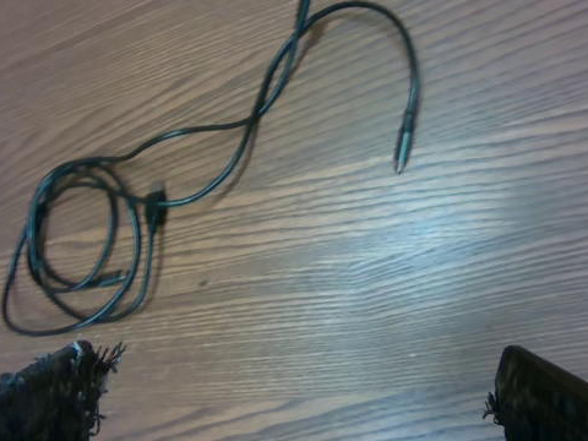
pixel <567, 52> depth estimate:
25.9 cm
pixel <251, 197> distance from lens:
32.3 cm
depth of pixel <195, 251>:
33.4 cm
